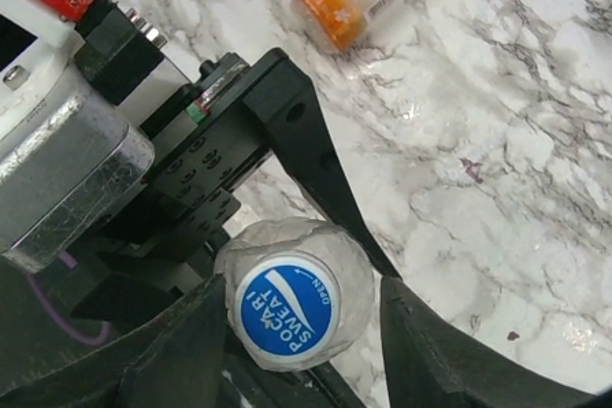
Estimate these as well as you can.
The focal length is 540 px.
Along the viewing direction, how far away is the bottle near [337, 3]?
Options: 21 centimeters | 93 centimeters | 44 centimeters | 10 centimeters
44 centimeters
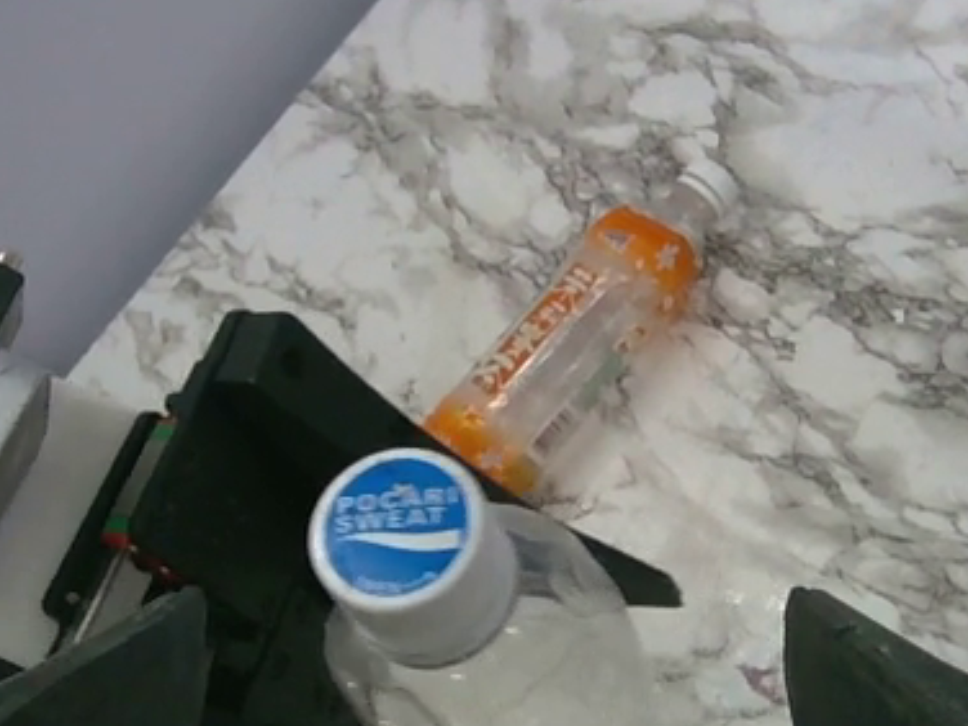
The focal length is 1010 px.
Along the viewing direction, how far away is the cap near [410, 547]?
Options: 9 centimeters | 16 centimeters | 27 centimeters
16 centimeters
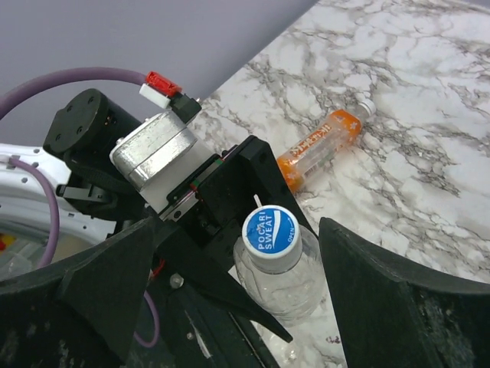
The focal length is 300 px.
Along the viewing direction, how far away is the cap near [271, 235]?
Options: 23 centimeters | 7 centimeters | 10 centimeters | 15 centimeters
15 centimeters
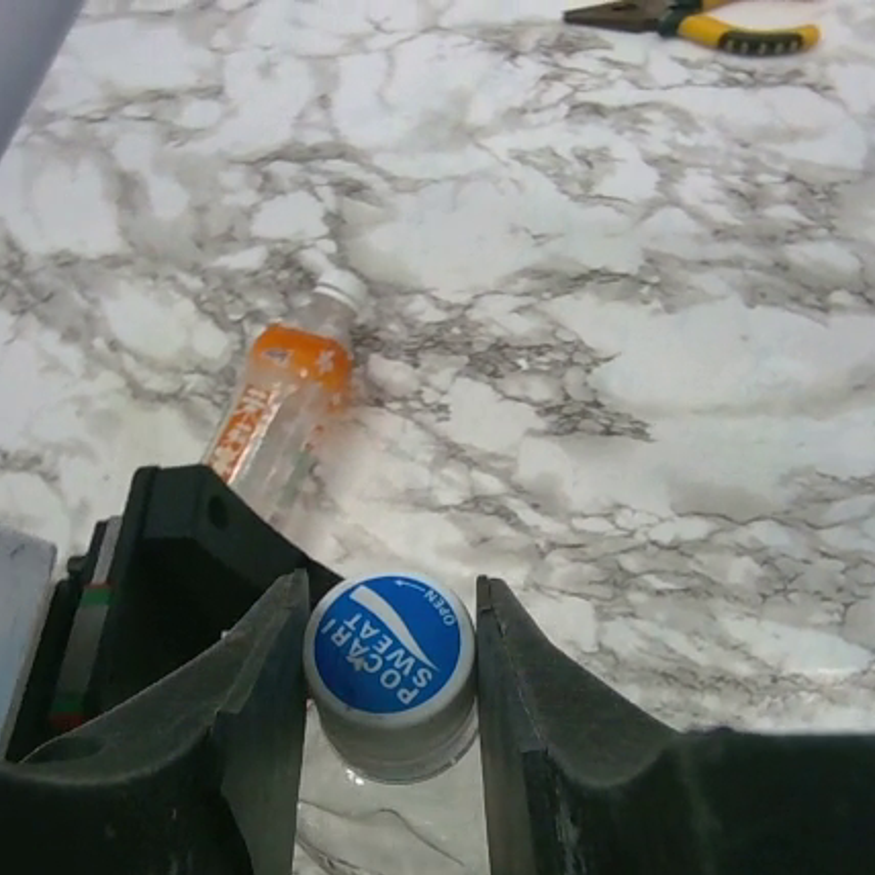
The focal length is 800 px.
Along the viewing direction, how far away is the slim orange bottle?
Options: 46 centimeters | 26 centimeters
46 centimeters
